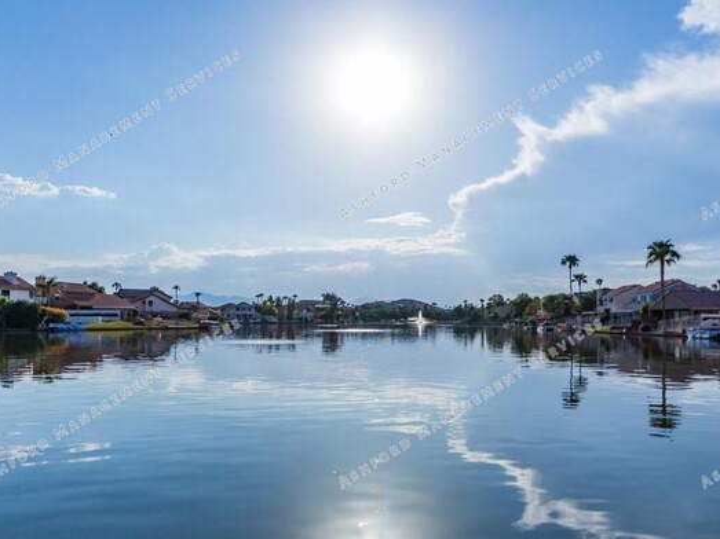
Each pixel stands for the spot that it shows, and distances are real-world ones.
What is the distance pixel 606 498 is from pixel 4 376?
29798mm

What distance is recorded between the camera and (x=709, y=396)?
980 inches

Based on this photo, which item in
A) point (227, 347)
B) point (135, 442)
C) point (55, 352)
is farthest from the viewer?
point (227, 347)

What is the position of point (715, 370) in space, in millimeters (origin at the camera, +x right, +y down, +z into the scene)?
(18567, 5291, 35868)

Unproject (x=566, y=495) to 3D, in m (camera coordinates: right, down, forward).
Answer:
(3.53, 3.88, 11.80)

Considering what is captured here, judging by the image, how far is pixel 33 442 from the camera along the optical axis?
1690 centimetres

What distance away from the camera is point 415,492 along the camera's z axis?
472 inches

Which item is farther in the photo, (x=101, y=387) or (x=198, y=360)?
(x=198, y=360)

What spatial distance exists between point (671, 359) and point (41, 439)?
39393 millimetres

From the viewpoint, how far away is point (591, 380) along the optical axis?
3163 cm

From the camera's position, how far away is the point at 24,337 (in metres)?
80.1

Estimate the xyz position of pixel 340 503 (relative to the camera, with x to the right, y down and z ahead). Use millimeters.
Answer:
(-315, 3859, 11407)

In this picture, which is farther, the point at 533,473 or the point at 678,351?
the point at 678,351

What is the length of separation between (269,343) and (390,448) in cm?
5743

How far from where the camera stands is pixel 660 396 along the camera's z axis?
25.2m

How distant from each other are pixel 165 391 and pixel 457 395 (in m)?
11.2

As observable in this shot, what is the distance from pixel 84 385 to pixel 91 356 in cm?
1989

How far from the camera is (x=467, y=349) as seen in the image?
60.0 meters

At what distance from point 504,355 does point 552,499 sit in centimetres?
4062

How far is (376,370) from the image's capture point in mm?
36364

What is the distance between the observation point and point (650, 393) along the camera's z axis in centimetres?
2601

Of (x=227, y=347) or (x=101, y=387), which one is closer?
(x=101, y=387)

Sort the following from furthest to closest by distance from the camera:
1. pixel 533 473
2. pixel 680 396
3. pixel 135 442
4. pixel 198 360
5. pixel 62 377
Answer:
pixel 198 360 > pixel 62 377 > pixel 680 396 > pixel 135 442 > pixel 533 473
